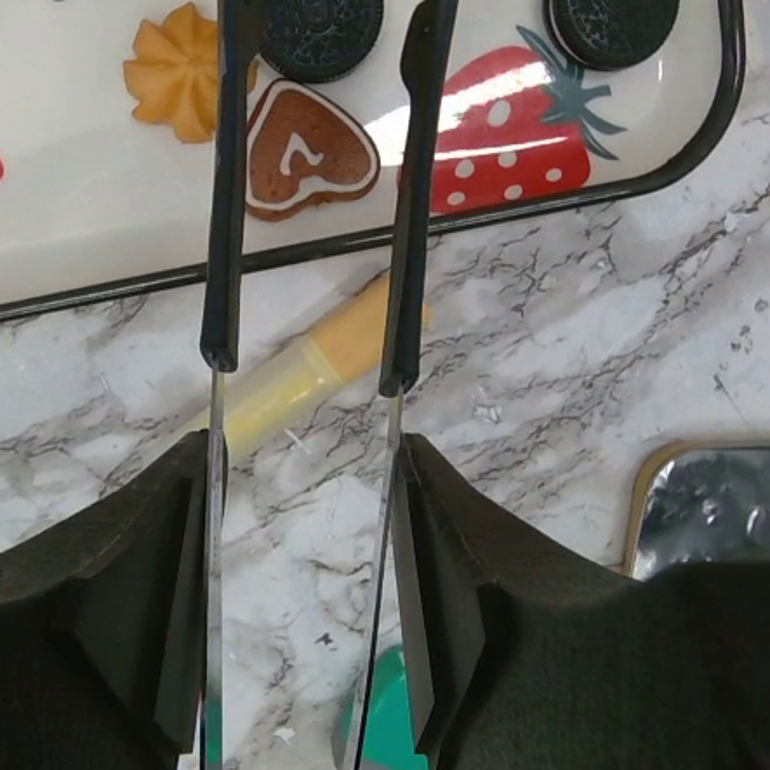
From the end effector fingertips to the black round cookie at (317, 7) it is 15 centimetres.
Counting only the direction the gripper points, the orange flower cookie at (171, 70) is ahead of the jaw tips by 13 centimetres.
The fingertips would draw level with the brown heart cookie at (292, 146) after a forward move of 12 centimetres.
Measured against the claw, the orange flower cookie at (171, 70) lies left.
